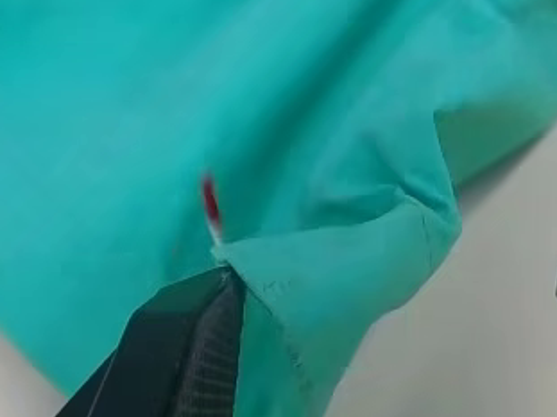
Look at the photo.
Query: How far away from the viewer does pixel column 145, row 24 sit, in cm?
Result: 21 cm
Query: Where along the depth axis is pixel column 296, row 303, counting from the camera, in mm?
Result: 99 mm
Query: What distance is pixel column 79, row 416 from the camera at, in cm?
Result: 7 cm
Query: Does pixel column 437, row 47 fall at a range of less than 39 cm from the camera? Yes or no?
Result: yes
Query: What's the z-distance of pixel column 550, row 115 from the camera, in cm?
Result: 21 cm
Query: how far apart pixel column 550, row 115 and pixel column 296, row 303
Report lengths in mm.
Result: 141 mm
